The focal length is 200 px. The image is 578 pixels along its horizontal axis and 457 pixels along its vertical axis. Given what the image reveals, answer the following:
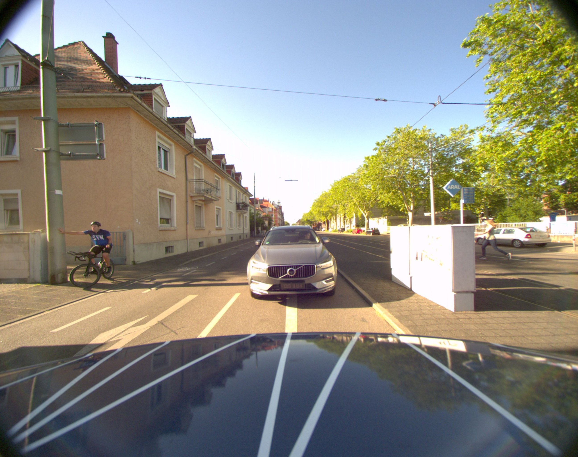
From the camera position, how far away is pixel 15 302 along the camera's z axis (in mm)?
4896

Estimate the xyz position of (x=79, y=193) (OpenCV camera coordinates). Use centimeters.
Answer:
(-957, -168, 921)

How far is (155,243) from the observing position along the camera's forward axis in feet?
35.5

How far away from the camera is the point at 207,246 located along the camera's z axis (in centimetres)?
1722

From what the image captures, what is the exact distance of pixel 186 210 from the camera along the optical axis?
1384 centimetres

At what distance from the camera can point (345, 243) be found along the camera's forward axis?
1939 centimetres

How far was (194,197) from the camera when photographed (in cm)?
1478

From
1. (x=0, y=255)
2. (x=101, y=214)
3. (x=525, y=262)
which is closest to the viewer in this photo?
(x=0, y=255)

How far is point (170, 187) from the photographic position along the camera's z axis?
12147 millimetres

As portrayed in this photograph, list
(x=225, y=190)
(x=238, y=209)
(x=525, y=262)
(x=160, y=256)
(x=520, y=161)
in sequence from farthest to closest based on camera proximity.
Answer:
1. (x=238, y=209)
2. (x=225, y=190)
3. (x=520, y=161)
4. (x=160, y=256)
5. (x=525, y=262)

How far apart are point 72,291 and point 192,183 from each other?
10.8 meters

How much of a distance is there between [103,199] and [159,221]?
8.43 feet

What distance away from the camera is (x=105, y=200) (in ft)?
30.2

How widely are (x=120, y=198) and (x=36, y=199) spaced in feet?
12.5

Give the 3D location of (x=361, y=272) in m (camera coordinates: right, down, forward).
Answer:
(2.45, 1.42, 6.98)

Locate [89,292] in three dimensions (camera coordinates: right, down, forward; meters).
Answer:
(-5.74, 1.77, 5.80)

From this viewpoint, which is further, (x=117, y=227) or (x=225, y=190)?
(x=225, y=190)

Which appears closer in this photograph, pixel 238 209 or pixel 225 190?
pixel 225 190

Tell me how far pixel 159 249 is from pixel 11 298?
602 centimetres

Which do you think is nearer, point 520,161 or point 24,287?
point 24,287

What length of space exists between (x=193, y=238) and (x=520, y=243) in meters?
22.6

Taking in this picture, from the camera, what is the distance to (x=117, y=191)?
921cm

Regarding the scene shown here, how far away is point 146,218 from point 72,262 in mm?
4890
